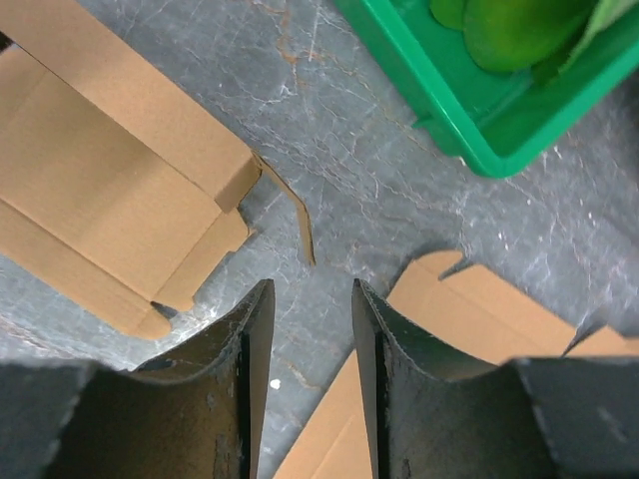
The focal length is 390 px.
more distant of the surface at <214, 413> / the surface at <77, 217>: the surface at <77, 217>
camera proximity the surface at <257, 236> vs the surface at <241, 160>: the surface at <241, 160>
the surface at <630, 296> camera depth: 31.6 centimeters
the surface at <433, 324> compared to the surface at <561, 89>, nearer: the surface at <561, 89>
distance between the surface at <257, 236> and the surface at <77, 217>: 10.6 centimeters
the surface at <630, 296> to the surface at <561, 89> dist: 19.7 centimeters
